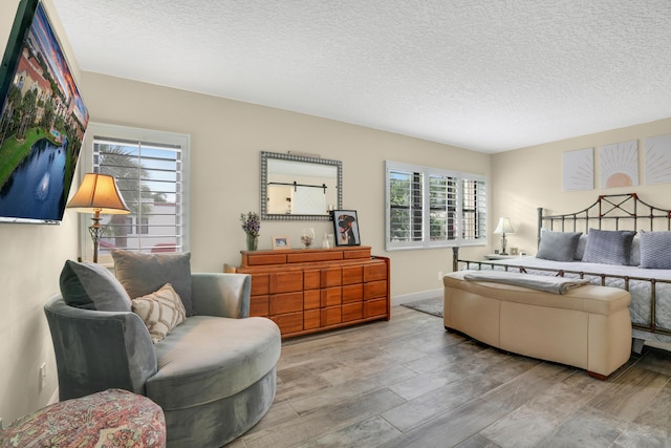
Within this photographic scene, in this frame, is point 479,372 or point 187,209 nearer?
point 479,372

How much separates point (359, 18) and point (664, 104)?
3.74 m

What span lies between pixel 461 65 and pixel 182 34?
219 centimetres

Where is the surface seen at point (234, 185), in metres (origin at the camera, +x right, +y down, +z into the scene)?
(-1.09, -0.42, 3.45)

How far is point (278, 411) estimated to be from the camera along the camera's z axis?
6.55 feet

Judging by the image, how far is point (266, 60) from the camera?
2.65 m

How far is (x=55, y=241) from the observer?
6.81 feet

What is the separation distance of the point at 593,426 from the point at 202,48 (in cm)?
360

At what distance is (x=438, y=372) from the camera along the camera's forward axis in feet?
8.27

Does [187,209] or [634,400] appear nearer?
[634,400]

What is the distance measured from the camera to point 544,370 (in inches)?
101

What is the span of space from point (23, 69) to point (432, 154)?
15.8ft

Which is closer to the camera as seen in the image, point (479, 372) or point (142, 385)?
point (142, 385)

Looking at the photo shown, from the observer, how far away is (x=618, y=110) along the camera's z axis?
12.2ft

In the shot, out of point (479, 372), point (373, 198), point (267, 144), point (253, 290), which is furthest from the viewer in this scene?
point (373, 198)

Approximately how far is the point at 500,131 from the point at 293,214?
3191 millimetres

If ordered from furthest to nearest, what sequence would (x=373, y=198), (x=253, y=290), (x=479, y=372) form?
(x=373, y=198), (x=253, y=290), (x=479, y=372)

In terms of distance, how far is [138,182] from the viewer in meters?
2.95

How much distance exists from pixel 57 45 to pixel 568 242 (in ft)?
17.5

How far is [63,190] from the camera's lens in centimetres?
189

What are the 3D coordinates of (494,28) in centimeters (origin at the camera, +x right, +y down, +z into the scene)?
(109, -134, 220)

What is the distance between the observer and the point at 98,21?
215cm

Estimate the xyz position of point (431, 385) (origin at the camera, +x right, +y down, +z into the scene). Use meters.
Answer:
(0.69, 1.17, 2.32)
